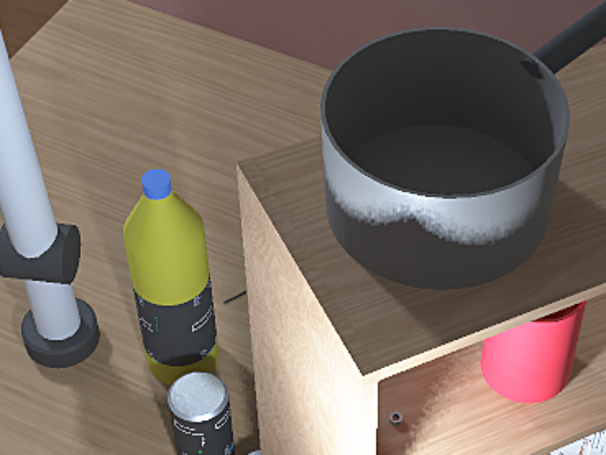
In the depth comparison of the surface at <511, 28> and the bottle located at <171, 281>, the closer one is the bottle located at <171, 281>.
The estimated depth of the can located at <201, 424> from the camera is 1.45 m.
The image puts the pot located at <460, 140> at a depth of 1.02 m.
